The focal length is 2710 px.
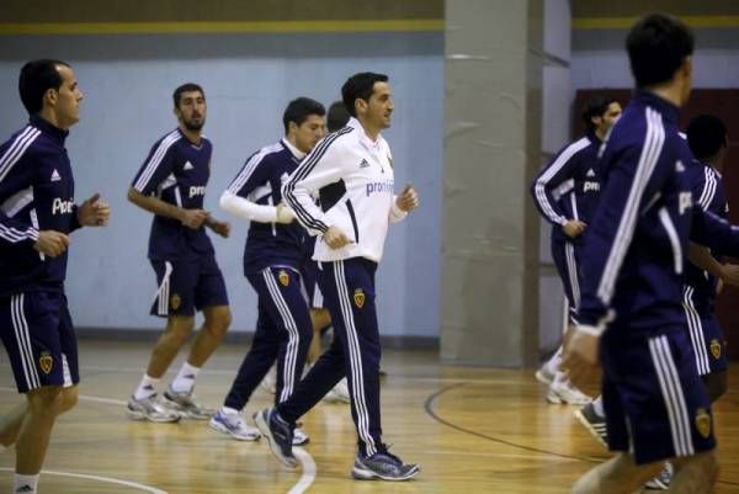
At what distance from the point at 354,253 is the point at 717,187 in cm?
222

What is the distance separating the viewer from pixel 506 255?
80.0 ft

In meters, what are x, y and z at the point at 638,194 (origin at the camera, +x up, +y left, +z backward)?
(0.15, -0.78, -7.81)

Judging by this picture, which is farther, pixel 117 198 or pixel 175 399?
pixel 117 198

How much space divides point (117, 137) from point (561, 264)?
10.3m

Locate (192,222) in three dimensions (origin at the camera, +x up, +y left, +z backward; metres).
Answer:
(0.16, 1.12, -17.14)

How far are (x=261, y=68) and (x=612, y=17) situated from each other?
3.75 metres

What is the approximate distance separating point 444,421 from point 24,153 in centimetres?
719

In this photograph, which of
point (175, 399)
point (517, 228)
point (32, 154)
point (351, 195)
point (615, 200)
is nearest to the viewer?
point (615, 200)

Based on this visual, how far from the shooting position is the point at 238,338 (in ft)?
93.3

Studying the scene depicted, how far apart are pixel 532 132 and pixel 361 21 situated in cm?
354

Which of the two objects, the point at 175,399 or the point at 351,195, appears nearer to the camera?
the point at 351,195

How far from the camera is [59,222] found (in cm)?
1118

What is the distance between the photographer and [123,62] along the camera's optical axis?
93.4 feet

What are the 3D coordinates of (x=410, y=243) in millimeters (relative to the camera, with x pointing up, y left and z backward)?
(37, -418, -27422)

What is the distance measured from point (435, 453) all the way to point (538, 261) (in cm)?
1009

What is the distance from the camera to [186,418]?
57.7 ft

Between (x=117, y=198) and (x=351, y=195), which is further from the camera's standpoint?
(x=117, y=198)

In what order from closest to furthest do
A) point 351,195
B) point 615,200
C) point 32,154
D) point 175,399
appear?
1. point 615,200
2. point 32,154
3. point 351,195
4. point 175,399

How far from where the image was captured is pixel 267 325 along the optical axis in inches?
632

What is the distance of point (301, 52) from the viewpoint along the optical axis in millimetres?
27703

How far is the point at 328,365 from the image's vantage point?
44.8ft

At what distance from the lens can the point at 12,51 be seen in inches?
1134
